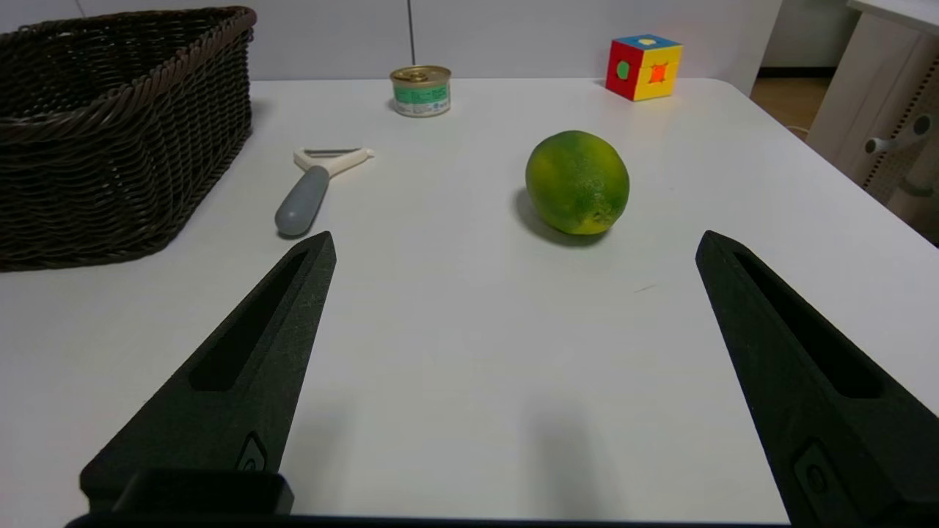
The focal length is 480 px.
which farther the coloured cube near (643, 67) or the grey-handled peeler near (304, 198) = The coloured cube
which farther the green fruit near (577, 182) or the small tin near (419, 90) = The small tin
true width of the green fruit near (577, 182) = 7 centimeters
